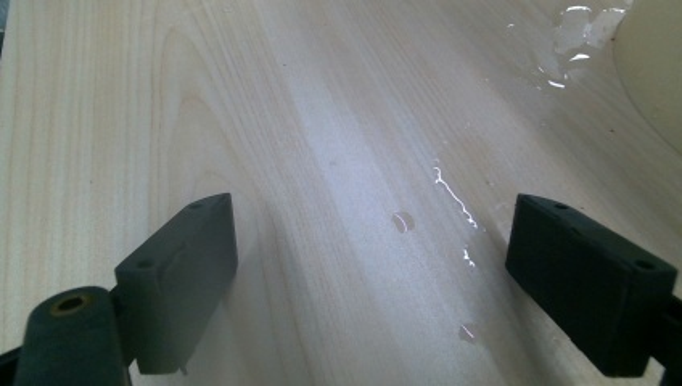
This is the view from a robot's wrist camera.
Q1. Which is the more faraway one, the point at column 132, row 119 or the point at column 595, row 343? Reply in plain English.
A1. Of the point at column 132, row 119 and the point at column 595, row 343, the more distant from the viewpoint is the point at column 132, row 119.

Q2. How far does the camera sit from the point at column 26, row 151? Reply in plain English.
A2. The camera is separated from the point at column 26, row 151 by 12 cm.

Q3. At what distance from the camera does the point at column 415, row 219 appear? Reply in plain English.
A3. The point at column 415, row 219 appears at a camera distance of 11 cm.

Q4. How far is the point at column 595, row 343 from the point at column 58, row 66? Reply in plain English.
A4. As the crow flies, the point at column 595, row 343 to the point at column 58, row 66 is 20 cm.

Q5. How far is the point at column 132, row 119 to the point at column 92, row 110? Reply in plain English.
A5. The vector from the point at column 132, row 119 to the point at column 92, row 110 has a length of 2 cm.

Q6. From this vantage point, how far off is the point at column 58, row 66? Reply in plain English.
A6. The point at column 58, row 66 is at a depth of 14 cm.

